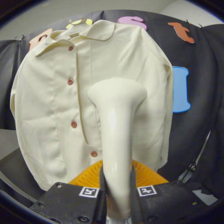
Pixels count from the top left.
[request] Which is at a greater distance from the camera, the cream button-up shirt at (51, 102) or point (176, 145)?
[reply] Point (176, 145) is further.
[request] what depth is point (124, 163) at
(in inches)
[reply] That's 4.0 in.
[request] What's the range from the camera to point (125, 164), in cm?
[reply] It's 10.0 cm away.
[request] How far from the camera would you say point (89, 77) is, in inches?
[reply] It's roughly 7.8 in from the lens.
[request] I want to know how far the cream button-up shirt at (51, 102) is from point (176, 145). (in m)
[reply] I get 0.663 m.
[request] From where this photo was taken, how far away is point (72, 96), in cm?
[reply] 19.5 cm.
